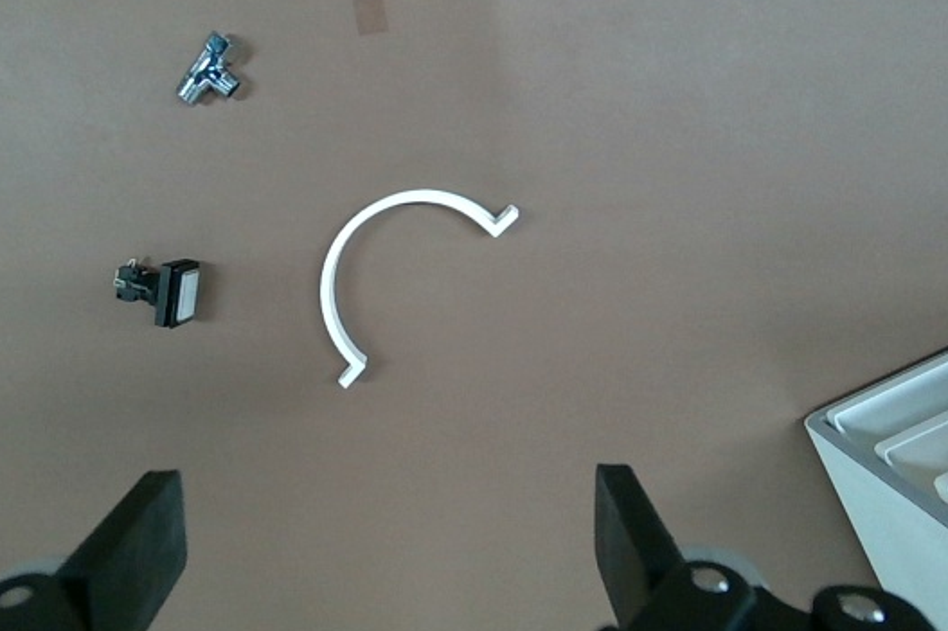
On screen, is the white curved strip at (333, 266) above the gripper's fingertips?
Yes.

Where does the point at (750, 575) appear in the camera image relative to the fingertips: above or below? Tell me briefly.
The point at (750, 575) appears below the fingertips in the camera image.

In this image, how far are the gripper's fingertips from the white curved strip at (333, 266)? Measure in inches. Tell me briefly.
15.6 in away.

